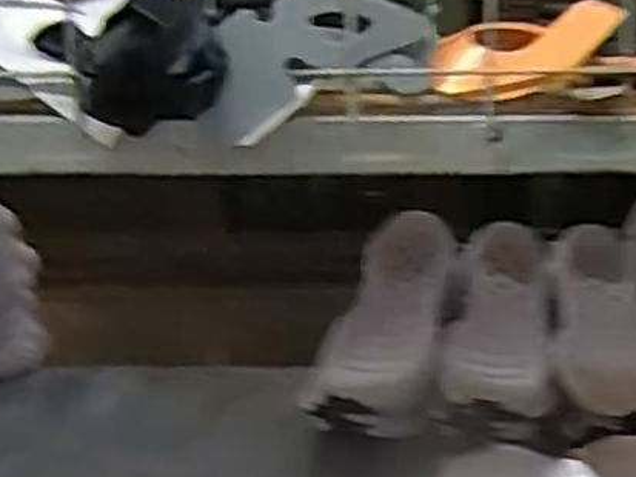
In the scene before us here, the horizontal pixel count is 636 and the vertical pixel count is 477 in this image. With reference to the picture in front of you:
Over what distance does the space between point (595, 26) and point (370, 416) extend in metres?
0.575

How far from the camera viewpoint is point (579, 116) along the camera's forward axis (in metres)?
0.490

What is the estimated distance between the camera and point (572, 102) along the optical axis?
486 millimetres

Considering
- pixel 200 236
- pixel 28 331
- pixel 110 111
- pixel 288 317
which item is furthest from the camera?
pixel 200 236

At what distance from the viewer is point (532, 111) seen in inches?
19.45

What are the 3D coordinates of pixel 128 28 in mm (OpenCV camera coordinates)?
(-82, -92, 443)

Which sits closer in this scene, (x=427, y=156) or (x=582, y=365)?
(x=427, y=156)

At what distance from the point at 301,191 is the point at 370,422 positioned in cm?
101.8

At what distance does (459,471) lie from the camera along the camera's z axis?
843mm

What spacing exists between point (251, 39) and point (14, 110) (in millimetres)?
126

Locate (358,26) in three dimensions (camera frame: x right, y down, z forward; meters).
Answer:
(0.020, -0.104, 0.492)

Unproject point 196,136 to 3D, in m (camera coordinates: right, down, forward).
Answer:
(-0.060, -0.050, 0.497)

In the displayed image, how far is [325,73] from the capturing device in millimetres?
487

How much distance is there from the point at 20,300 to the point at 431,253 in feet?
1.637

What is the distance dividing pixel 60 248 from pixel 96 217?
0.112m

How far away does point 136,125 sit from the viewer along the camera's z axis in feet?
1.586

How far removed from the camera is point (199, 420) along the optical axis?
1.042 metres

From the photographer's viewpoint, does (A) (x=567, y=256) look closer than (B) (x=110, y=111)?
No

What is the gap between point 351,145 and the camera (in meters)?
0.501

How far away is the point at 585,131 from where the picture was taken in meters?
0.492

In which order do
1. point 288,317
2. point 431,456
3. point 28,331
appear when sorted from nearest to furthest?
1. point 431,456
2. point 28,331
3. point 288,317

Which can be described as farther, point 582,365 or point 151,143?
point 582,365

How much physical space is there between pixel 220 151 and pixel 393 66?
0.095m
